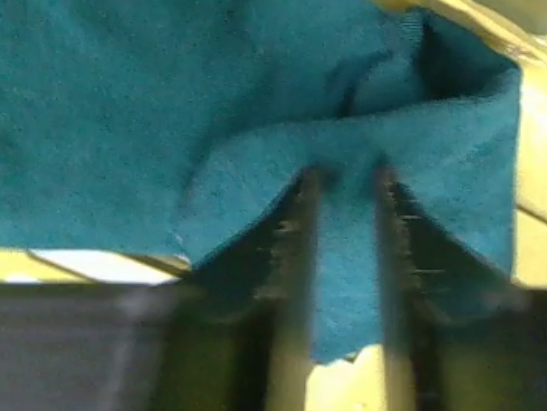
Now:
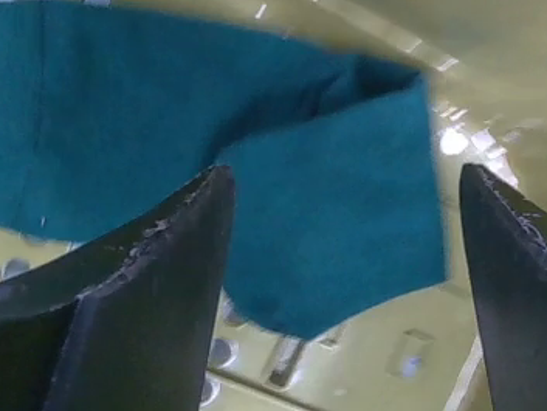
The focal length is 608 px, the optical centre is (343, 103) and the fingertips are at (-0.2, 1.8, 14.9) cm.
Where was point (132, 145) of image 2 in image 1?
[92, 132]
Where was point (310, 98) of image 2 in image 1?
[346, 79]
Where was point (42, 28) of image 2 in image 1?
out of view
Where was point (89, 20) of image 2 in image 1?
out of view
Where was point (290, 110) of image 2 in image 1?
[316, 94]
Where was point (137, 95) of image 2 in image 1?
[96, 65]
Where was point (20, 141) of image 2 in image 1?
out of view
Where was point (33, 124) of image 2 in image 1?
out of view
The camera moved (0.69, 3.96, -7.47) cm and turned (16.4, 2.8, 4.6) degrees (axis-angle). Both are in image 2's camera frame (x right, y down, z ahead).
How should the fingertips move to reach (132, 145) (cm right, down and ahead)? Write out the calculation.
In image 1: (92, 132)
Lens distortion: small
Without the rotation = (92, 132) rotated by (-16.4, -2.8, -4.6) degrees = (50, 340)
Parallax in y = 340 - 145 = 195 px
Pixels from centre = 340 - 103 = 237 px
Depth = (focal length * move down - pixels from centre * move ahead) / parallax = (608 * 3.96 - 237 * (-7.47)) / 195 = (2407.68 - (-1770.39)) / 195 = 4178.07 / 195 = 21.4 cm
Right of the camera = (x - centre x) * depth / focal length = (132 - 343) * 21.4 / 608 = -7.4 cm
Down from the camera = (y - centre y) * depth / focal length = (145 - 103) * 21.4 / 608 = 1.5 cm
From the fingertips = (right, down, depth) - fingertips = (-7.4, 1.5, 21.4) - (-0.2, 1.8, 14.9) = (-7.2, -0.3, 6.5) cm
Between the fingers? no
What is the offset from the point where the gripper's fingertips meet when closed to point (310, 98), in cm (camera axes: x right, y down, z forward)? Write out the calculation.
In image 1: (346, 79)
Lens distortion: small
Without the rotation = (346, 79) rotated by (-16.4, -2.8, -4.6) degrees = (321, 257)
Parallax in y = 257 - 98 = 159 px
Pixels from centre = 257 - 103 = 154 px
Depth = (focal length * move down - pixels from centre * move ahead) / parallax = (608 * 3.96 - 154 * (-7.47)) / 159 = (2407.68 - (-1150.38)) / 159 = 3558.06 / 159 = 22.4 cm
Right of the camera = (x - centre x) * depth / focal length = (310 - 343) * 22.4 / 608 = -1.2 cm
Down from the camera = (y - centre y) * depth / focal length = (98 - 103) * 22.4 / 608 = -0.2 cm
From the fingertips = (right, down, depth) - fingertips = (-1.2, -0.2, 22.4) - (-0.2, 1.8, 14.9) = (-1.0, -2.0, 7.5) cm
Between the fingers? no
